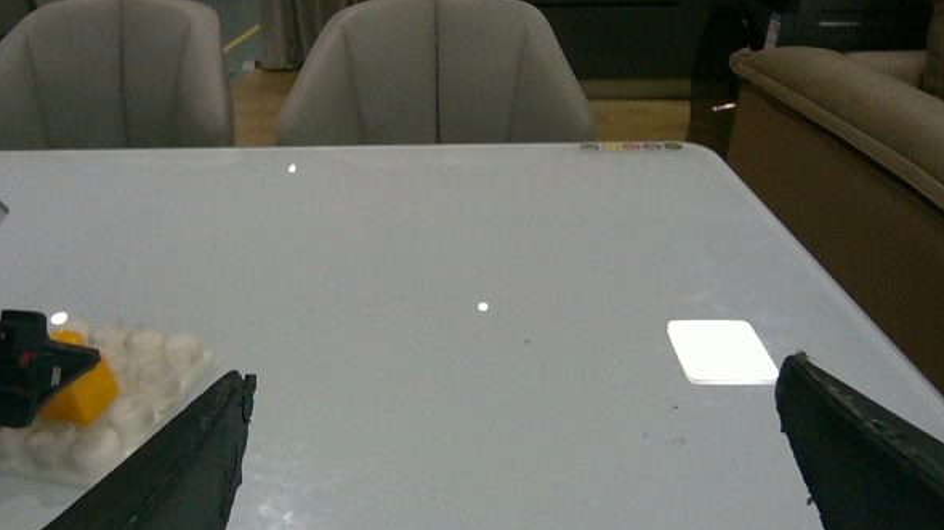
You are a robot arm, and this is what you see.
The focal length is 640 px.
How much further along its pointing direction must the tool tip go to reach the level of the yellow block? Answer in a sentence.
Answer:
The along-axis distance from the fingertips to the yellow block works out to 8.9 inches.
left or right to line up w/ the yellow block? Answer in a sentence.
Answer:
To reach the yellow block, the hand has to go left.
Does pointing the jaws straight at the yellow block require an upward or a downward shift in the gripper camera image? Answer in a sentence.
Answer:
In this camera frame, the fingers aim at the yellow block once they move down.
